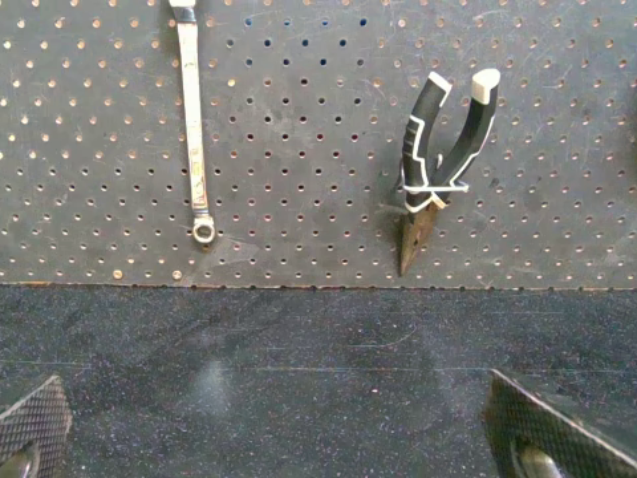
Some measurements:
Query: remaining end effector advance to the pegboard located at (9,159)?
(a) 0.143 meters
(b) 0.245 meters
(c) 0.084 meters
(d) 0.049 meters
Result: (b) 0.245 meters
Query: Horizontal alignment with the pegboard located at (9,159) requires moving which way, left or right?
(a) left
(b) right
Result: (a) left
